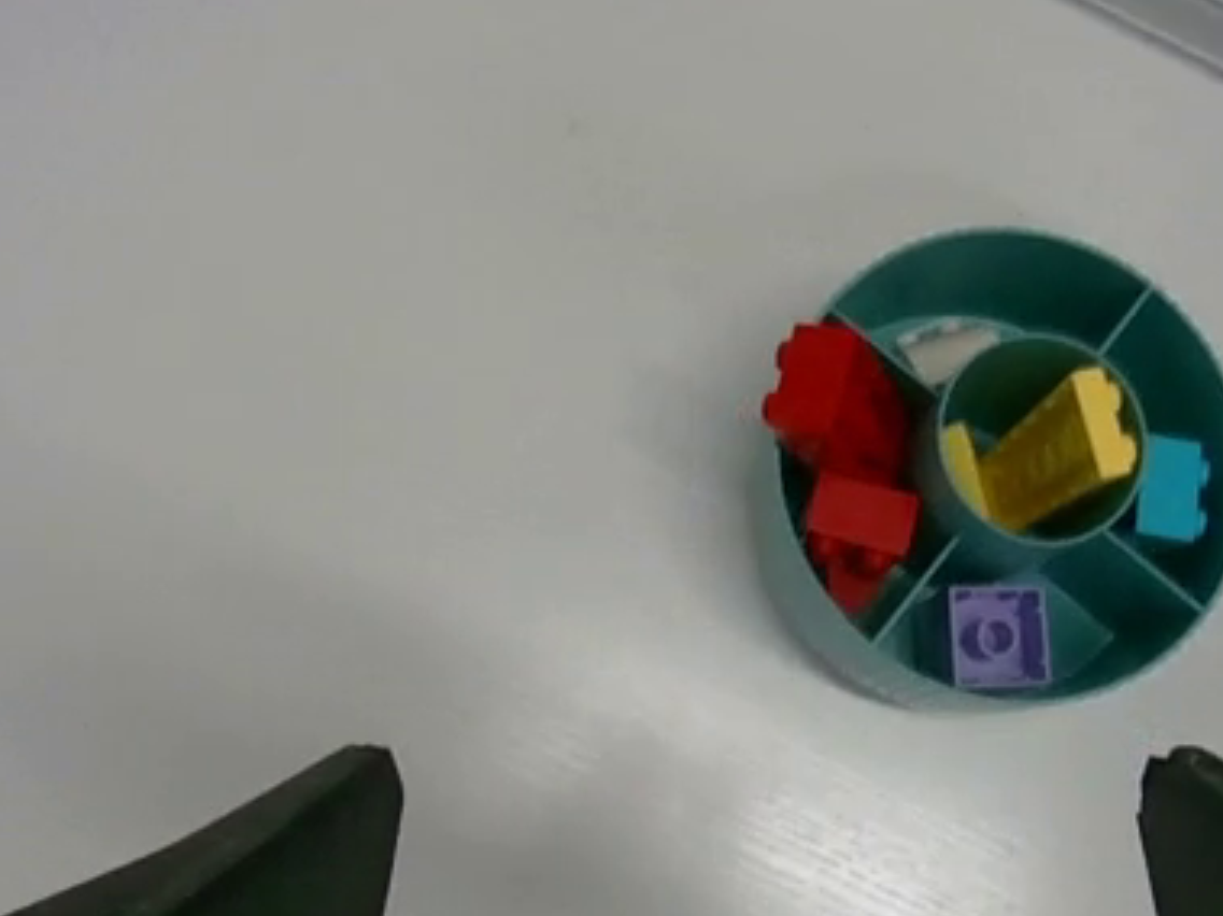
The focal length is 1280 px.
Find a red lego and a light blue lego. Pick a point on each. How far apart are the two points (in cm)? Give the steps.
Red lego: pixel (837, 411), depth ≈ 34.9 cm
Light blue lego: pixel (1172, 462), depth ≈ 38.8 cm
Gap across the image ≈ 10.5 cm
Depth gap = 38.8 - 34.9 = 3.9 cm
Total distance = √(gap across the image² + depth gap²) = √(10.5² + 3.9²) = 11.2 cm
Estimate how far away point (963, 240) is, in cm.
39.0
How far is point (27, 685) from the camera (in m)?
0.422
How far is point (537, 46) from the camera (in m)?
0.478
